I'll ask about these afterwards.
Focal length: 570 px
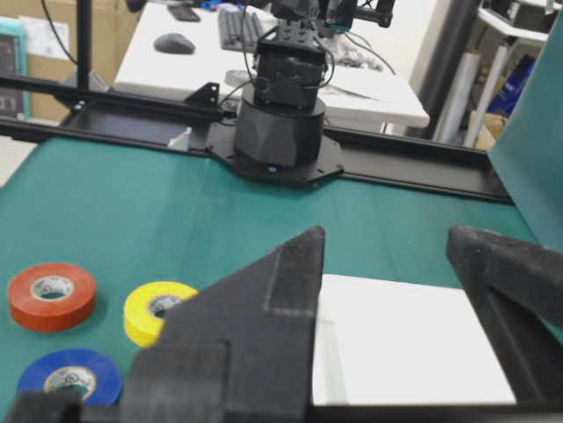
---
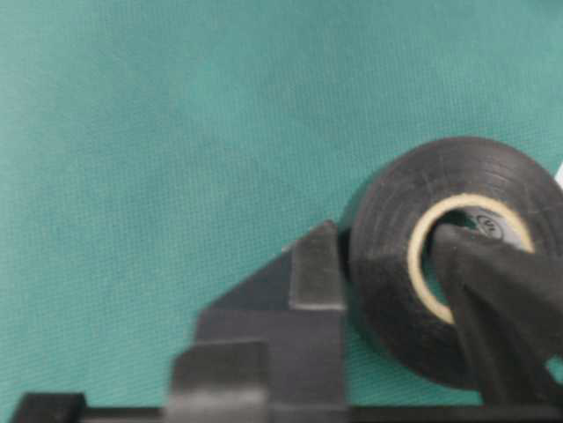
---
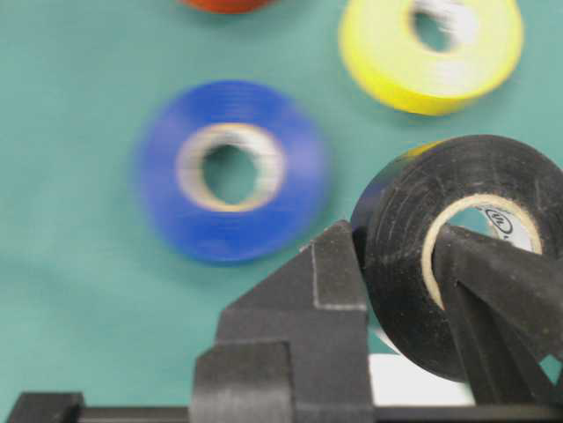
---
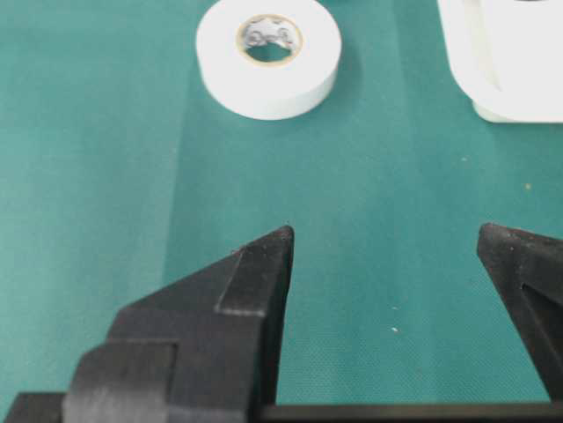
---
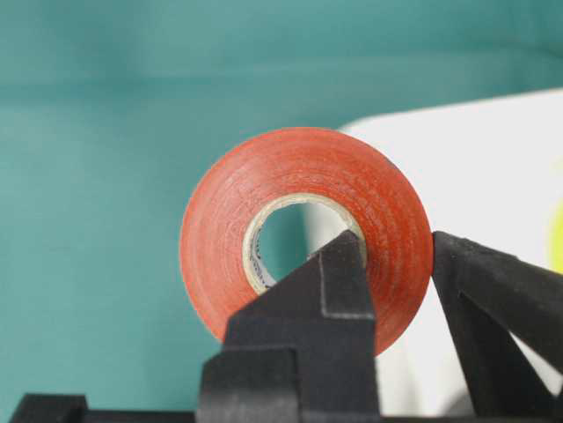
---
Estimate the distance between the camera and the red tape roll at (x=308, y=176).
152 mm
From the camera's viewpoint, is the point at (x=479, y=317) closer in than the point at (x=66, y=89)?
yes
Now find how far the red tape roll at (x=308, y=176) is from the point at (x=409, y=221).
29 mm
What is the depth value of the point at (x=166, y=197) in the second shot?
170 mm
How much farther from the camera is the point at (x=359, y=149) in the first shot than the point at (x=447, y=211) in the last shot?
783 mm
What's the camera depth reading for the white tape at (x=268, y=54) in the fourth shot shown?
321 mm
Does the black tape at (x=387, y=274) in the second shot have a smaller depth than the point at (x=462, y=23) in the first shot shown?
yes
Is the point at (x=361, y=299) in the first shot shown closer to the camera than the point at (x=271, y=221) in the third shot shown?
no
